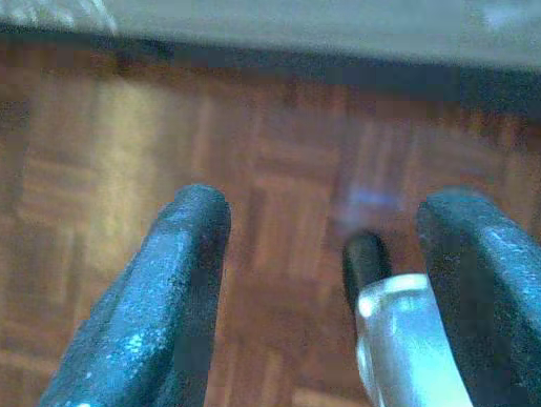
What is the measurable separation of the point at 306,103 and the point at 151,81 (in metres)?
0.26

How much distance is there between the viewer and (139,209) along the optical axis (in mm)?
709

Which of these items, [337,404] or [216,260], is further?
[337,404]

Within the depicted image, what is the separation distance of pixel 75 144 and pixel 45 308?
287mm

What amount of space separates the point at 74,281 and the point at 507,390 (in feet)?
2.54

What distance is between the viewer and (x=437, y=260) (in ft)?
0.30

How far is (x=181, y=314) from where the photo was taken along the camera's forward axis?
63mm

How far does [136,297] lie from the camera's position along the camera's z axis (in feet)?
0.20

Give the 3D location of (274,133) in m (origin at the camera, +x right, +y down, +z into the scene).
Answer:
(0.007, -0.113, 0.672)

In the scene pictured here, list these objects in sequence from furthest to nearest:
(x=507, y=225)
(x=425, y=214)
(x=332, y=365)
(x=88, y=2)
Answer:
(x=332, y=365), (x=88, y=2), (x=425, y=214), (x=507, y=225)

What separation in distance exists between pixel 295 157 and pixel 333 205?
0.321 feet

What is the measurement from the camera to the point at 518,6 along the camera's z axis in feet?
0.92

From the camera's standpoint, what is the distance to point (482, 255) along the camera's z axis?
0.231 ft

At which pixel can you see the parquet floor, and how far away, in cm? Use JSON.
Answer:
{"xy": [83, 197], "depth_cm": 72.7}

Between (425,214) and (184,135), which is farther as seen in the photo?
(184,135)

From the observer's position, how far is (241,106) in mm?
676

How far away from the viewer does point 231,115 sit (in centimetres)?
67.9

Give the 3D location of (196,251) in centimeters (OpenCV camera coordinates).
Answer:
(-1.2, 0.8, 7.2)
